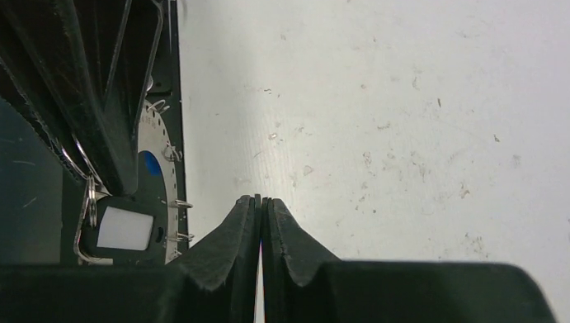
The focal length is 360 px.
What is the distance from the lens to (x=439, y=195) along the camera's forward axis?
46.5 cm

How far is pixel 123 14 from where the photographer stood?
123 mm

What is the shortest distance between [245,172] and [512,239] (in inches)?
13.81

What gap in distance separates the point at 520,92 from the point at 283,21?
0.359m

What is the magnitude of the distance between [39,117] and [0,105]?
1.233ft

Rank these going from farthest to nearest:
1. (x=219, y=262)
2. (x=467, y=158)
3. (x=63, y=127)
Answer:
(x=467, y=158)
(x=63, y=127)
(x=219, y=262)

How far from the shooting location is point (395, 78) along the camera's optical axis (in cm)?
49.8

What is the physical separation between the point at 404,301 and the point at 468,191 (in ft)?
1.627

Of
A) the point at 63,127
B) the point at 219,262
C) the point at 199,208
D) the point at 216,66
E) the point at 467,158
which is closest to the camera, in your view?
the point at 219,262

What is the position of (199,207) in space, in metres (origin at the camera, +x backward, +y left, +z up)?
(-0.404, 0.098, -0.052)

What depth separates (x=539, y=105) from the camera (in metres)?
0.533

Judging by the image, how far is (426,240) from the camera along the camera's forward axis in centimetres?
44.5

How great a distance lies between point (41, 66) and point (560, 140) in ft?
2.055

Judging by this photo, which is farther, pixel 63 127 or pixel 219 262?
pixel 63 127

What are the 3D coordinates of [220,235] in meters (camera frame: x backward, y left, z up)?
(-0.097, 0.018, -0.020)

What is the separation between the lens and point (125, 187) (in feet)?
0.421

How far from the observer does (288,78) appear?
1.537 ft

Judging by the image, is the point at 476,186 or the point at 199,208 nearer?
the point at 199,208

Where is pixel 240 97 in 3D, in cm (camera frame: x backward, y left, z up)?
(-44.9, 5.7, 8.1)

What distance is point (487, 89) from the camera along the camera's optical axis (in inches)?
20.58

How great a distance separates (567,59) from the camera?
1.856 ft

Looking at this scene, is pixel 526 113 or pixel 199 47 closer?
pixel 199 47

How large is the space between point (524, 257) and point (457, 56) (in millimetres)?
285
